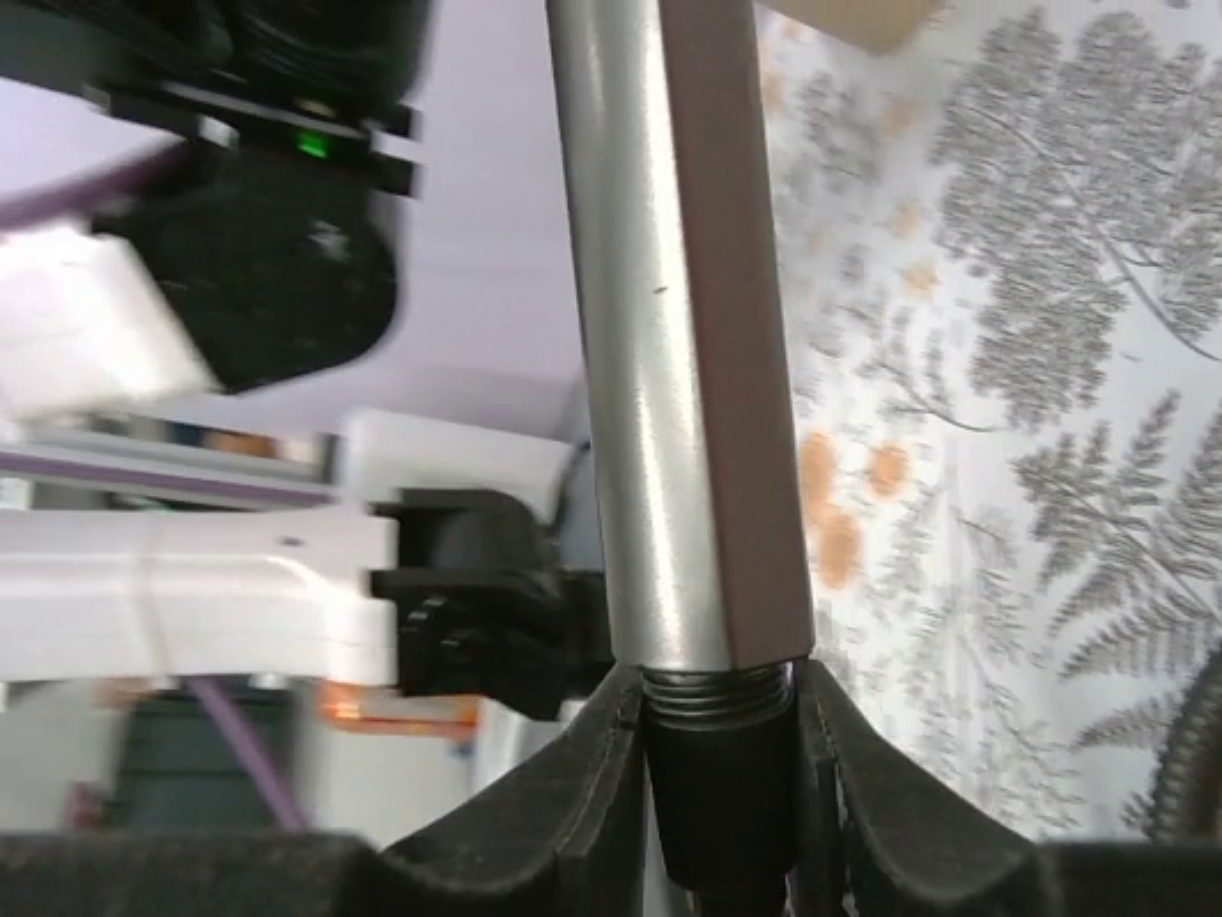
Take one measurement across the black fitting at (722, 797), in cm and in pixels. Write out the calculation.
True span ≈ 3.1 cm
Edges: (719, 673), (726, 894)
Apparent span = √((726 − 719)² + (894 − 673)²) = 221 px
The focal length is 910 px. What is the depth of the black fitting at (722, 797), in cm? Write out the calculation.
Depth = focal length × true span / apparent span = 910 × 3.1 / 221 = 12.8 cm
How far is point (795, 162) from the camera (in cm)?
41.5
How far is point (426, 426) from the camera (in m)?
0.643
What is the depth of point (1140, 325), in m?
0.227
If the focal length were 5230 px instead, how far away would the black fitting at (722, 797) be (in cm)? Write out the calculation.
Depth = focal length × true span / apparent span = 5230 × 3.1 / 221 = 73.4 cm
